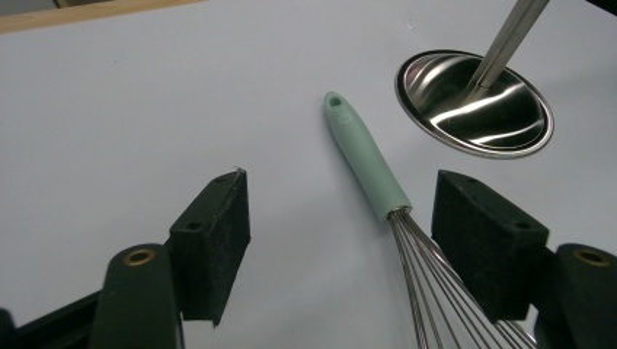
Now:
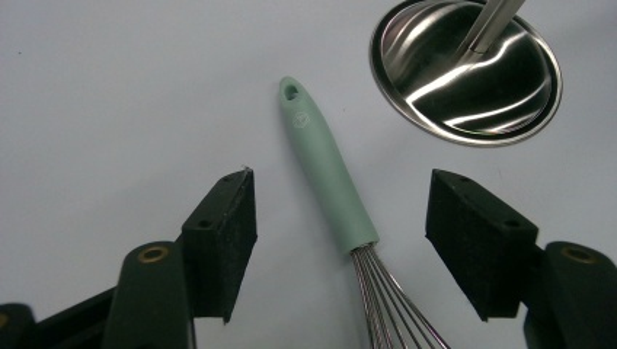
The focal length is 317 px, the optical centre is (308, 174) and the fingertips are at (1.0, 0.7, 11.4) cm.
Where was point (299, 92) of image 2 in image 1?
[341, 102]
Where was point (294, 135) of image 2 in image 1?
[338, 130]
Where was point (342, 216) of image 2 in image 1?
[379, 186]
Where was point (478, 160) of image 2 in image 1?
[489, 168]
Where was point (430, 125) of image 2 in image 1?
[448, 139]
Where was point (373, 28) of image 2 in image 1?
[397, 69]
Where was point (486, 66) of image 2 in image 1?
[493, 99]
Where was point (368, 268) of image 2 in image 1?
[404, 234]
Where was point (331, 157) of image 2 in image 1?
[368, 144]
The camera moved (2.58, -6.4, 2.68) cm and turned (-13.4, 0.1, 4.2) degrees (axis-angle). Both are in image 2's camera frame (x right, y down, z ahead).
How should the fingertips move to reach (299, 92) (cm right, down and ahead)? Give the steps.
Same point in image 1: (341, 102)
Lens distortion: small
Corrected for the turn = (341, 102) rotated by (13.4, -0.1, -4.2) degrees = (335, 16)
Parallax in y = 16 - 92 = -76 px
Pixels from centre = 16 - 174 = -158 px
Depth = (focal length * move down - pixels from centre * move ahead) / parallax = (317 * (-6.4) - (-158) * 2.68) / (-76) = (-2028.8 - (-423.44)) / (-76) = -1605.36 / (-76) = 21.1 cm
Right of the camera = (x - centre x) * depth / focal length = (299 - 308) * 21.1 / 317 = -0.6 cm
Down from the camera = (y - centre y) * depth / focal length = (92 - 174) * 21.1 / 317 = -5.5 cm
From the fingertips = (right, down, depth) - fingertips = (-0.6, -5.5, 21.1) - (1.0, 0.7, 11.4) = (-1.6, -6.2, 9.7) cm
If I closed now, would that point be between the fingertips? no
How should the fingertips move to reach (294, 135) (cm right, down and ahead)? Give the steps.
Same point in image 1: (338, 130)
Lens distortion: small
Corrected for the turn = (338, 130) rotated by (13.4, -0.1, -4.2) degrees = (333, 48)
Parallax in y = 48 - 135 = -87 px
Pixels from centre = 48 - 174 = -126 px
Depth = (focal length * move down - pixels from centre * move ahead) / parallax = (317 * (-6.4) - (-126) * 2.68) / (-87) = (-2028.8 - (-337.68)) / (-87) = -1691.12 / (-87) = 19.4 cm
Right of the camera = (x - centre x) * depth / focal length = (294 - 308) * 19.4 / 317 = -0.9 cm
Down from the camera = (y - centre y) * depth / focal length = (135 - 174) * 19.4 / 317 = -2.4 cm
From the fingertips = (right, down, depth) - fingertips = (-0.9, -2.4, 19.4) - (1.0, 0.7, 11.4) = (-1.9, -3.1, 8.0) cm
If I closed now, would that point be between the fingertips? no
